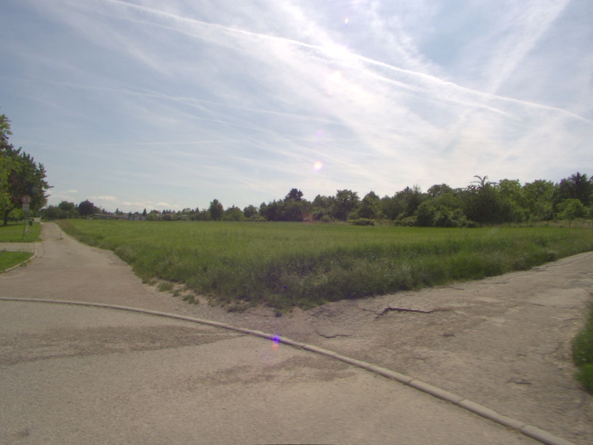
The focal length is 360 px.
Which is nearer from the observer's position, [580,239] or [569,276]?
[569,276]

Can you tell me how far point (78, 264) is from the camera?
14300 mm

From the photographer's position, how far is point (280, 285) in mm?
7495

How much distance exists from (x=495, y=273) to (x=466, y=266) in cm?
112

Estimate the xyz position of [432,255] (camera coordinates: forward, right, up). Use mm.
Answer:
(10449, 3899, -913)

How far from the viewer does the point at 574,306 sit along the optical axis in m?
6.02

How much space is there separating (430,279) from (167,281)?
692 cm

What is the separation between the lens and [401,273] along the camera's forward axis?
26.0 feet

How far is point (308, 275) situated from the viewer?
25.3ft

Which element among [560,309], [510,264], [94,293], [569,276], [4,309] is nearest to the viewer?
[560,309]

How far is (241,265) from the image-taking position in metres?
8.43

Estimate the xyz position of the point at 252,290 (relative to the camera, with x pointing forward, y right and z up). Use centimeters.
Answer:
(727, -88, -131)

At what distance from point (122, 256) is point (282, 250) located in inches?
452

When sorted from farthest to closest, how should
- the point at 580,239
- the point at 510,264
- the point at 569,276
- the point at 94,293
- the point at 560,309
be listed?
the point at 580,239
the point at 510,264
the point at 569,276
the point at 94,293
the point at 560,309

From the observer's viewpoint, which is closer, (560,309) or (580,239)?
(560,309)

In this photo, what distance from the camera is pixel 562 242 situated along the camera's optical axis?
16812mm

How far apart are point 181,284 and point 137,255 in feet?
22.7

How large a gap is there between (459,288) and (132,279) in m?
8.95

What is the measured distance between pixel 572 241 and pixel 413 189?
64442mm

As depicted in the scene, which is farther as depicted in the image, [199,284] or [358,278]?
[199,284]

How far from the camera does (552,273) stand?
34.0 ft

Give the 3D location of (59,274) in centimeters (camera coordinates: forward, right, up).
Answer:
(1137, -747, -158)

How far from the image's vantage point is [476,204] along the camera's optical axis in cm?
6507
